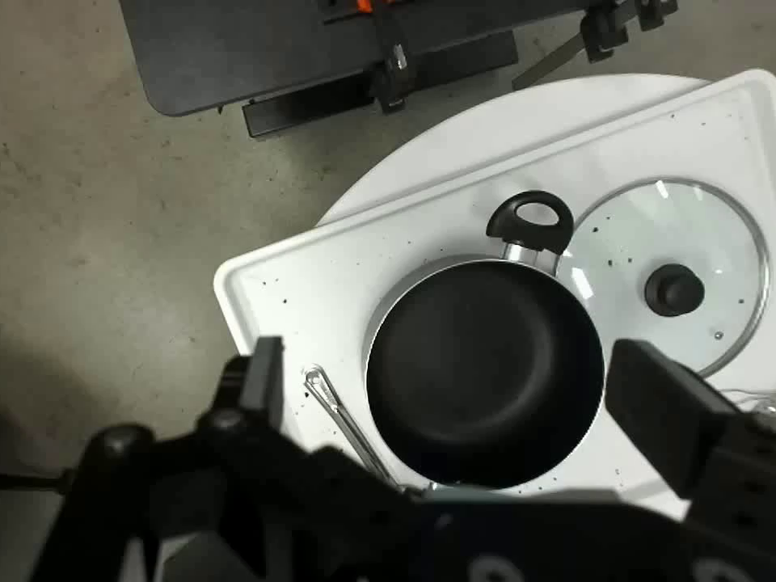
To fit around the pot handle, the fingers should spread 2 in.
